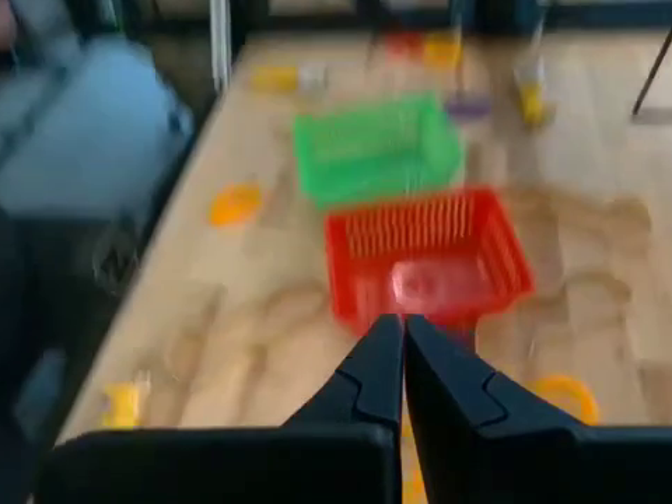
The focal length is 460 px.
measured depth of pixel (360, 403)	6 cm.
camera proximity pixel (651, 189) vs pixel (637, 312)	Pixel (637, 312).
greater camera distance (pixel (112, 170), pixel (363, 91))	Pixel (112, 170).
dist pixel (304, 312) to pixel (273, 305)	3 cm.
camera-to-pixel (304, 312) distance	40 cm.
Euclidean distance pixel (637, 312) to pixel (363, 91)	40 cm.
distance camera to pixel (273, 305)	41 cm.
